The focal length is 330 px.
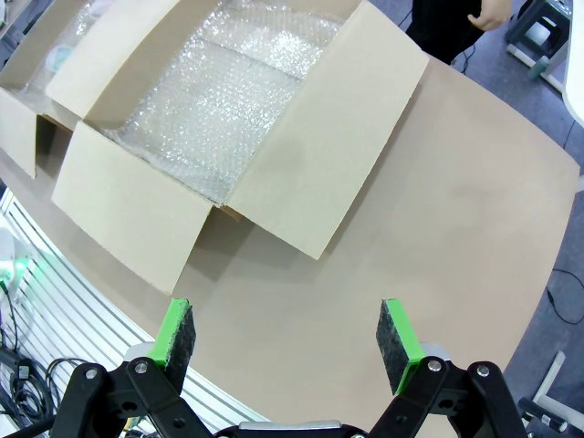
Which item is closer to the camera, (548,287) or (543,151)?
(543,151)

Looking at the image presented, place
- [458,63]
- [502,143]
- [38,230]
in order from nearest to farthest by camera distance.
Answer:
1. [502,143]
2. [38,230]
3. [458,63]

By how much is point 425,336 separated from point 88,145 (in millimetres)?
511

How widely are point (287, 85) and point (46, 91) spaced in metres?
0.40

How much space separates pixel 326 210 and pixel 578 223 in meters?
1.60

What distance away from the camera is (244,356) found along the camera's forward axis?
0.41 metres

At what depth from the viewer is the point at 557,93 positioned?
1.29m

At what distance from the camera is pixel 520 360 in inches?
44.47

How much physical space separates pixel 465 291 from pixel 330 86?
324 mm

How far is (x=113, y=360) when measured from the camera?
1.857ft

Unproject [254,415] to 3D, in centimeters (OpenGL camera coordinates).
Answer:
(-7.0, -34.7, -53.1)

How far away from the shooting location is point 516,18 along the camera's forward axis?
1320 mm

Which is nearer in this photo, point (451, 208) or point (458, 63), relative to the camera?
point (451, 208)

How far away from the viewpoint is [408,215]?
426mm

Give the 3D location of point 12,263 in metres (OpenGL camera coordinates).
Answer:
(-0.676, -0.092, -0.586)

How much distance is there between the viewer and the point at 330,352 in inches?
16.01

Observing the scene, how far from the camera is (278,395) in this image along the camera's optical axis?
1.319 feet

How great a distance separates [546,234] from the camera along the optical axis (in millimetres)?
406

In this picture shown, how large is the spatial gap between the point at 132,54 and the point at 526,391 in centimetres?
179.6

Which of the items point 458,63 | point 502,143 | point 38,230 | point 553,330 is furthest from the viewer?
point 458,63

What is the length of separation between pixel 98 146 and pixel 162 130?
0.410ft

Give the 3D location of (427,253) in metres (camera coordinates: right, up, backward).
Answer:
(0.181, -0.038, -0.417)

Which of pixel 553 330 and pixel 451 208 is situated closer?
pixel 451 208
